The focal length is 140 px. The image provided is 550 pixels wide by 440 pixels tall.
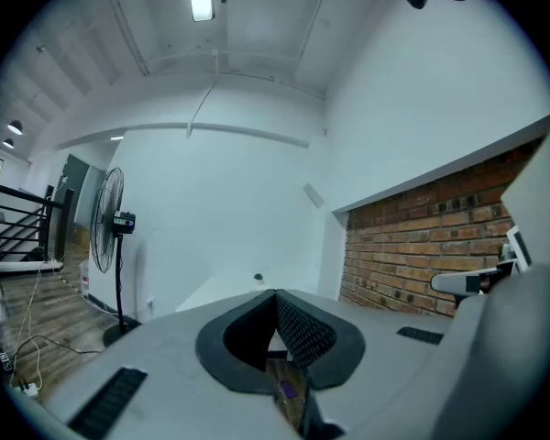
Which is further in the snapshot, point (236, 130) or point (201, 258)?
point (236, 130)

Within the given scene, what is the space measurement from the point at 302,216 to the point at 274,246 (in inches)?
13.91

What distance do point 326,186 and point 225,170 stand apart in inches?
35.25

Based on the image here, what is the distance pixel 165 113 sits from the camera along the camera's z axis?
107.2 centimetres

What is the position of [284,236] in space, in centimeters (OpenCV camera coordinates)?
(8.1, 14.2, 114.9)

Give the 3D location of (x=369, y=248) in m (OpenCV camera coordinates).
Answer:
(0.612, 0.183, 0.786)

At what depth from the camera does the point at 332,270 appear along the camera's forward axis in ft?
3.304

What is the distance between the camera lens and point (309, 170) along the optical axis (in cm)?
115.1

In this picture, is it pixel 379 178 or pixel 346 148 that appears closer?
pixel 379 178

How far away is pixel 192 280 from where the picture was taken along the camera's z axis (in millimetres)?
954

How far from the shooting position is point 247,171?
3.889 ft

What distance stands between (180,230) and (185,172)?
521mm

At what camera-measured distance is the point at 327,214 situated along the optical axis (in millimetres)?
1081

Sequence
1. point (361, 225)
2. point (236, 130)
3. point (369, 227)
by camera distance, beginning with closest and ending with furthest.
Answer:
point (369, 227), point (361, 225), point (236, 130)

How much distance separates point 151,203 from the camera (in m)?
0.984

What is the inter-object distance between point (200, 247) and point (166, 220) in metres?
0.386

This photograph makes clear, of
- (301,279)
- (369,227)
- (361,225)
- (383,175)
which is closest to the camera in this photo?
(383,175)

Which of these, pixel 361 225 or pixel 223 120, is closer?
pixel 361 225

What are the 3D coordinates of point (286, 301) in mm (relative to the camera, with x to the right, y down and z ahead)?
(8, 54, 84)

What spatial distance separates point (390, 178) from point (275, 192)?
2.797 feet

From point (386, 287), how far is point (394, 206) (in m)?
0.450

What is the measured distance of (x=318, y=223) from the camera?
3.824 ft

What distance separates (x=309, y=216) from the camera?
121.9 centimetres
